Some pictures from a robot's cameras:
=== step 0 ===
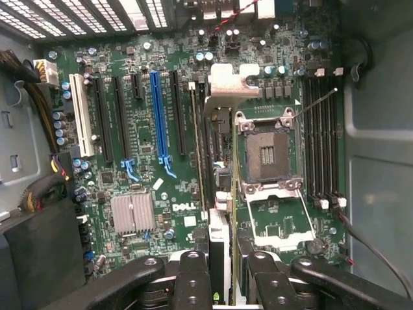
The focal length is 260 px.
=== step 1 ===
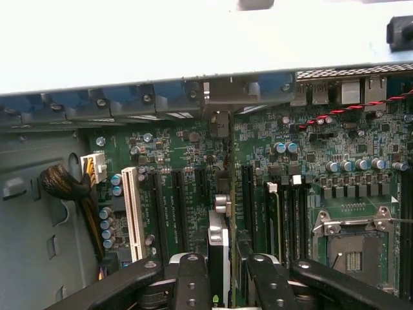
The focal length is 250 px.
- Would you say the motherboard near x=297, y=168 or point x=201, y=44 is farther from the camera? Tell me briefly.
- The motherboard near x=297, y=168 is farther.
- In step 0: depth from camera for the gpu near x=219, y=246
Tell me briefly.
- It's roughly 5.0 inches from the lens.
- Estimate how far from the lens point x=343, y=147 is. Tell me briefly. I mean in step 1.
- Somewhere near 8.8 inches.
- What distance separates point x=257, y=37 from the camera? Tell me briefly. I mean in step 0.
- The depth is 10.8 inches.
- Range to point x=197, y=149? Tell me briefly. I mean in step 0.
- 10.1 inches from the camera.
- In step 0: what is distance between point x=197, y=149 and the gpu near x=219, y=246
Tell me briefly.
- Roughly 5.5 inches in a straight line.
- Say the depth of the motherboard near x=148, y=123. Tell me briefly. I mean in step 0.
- Looks like 11.0 inches.
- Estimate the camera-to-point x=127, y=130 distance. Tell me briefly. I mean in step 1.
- Depth: 8.7 inches.
